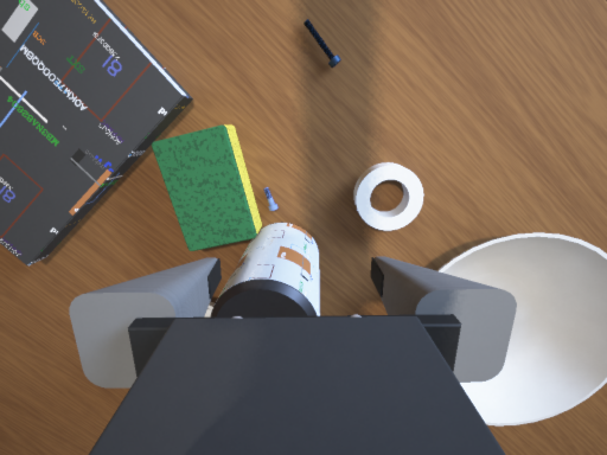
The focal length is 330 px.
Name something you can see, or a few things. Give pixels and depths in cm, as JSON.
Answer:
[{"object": "sponge", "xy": [209, 187], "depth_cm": 25.7}, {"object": "can", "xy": [274, 276], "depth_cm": 18.9}, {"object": "bowl", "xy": [544, 324], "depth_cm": 30.9}, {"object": "bolt", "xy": [269, 199], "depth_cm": 28.5}, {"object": "book", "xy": [71, 115], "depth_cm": 25.5}]

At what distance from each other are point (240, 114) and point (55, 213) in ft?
0.595

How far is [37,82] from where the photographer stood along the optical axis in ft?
0.817

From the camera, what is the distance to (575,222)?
0.286 m

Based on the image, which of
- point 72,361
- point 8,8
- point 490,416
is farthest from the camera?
point 72,361

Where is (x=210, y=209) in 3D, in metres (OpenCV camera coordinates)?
(-0.075, -0.015, 0.262)

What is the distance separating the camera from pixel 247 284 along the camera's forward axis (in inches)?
7.23

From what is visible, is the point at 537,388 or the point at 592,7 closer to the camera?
the point at 592,7

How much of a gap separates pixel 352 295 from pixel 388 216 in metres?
0.089

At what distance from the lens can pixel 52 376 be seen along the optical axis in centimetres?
36.1

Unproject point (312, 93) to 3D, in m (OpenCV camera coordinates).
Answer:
(0.007, -0.109, 0.263)

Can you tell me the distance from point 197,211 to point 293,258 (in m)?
0.095

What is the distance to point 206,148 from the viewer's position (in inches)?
9.75

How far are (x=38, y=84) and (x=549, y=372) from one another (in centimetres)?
50.1

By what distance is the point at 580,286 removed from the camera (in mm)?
281

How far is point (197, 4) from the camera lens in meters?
0.248

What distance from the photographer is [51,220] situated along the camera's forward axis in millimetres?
283
